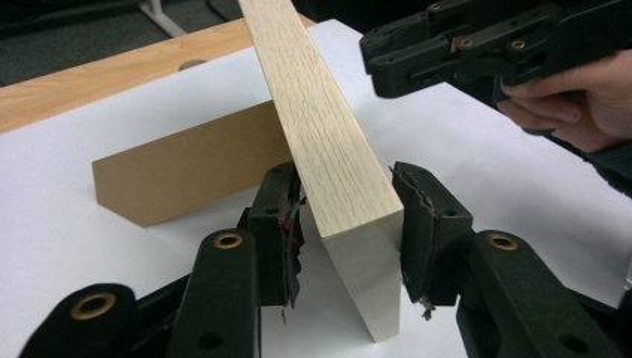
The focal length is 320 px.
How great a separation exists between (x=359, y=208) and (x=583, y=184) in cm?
43.6

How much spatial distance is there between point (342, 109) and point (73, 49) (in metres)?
1.722

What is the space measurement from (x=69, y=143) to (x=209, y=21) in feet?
5.300

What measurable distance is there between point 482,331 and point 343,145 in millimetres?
53

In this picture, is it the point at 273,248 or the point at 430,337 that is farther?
the point at 430,337

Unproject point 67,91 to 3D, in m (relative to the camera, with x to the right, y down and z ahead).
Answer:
(-0.284, -0.100, 0.366)

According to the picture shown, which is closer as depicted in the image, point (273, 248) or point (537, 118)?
point (273, 248)

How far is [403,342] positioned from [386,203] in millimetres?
201

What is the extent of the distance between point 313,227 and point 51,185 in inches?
8.76

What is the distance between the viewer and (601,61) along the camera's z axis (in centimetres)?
16.0

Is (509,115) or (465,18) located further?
(509,115)

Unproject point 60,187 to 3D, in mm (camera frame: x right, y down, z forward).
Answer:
(-214, 7, 268)

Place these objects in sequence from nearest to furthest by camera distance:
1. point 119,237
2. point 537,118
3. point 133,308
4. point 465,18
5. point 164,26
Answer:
point 133,308, point 465,18, point 537,118, point 119,237, point 164,26

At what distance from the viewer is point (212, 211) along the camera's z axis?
279mm

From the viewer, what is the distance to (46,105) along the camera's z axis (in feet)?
1.146

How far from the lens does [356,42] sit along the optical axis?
1.670 feet

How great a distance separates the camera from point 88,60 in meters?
1.335

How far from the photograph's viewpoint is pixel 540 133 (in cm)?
22.8

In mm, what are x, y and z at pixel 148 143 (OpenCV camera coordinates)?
(-123, -26, 236)

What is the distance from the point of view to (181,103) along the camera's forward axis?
356 millimetres

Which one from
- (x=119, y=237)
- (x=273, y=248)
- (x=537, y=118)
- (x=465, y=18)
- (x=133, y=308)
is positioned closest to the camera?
(x=133, y=308)

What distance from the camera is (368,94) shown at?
1.399 feet

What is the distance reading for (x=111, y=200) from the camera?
0.254 metres
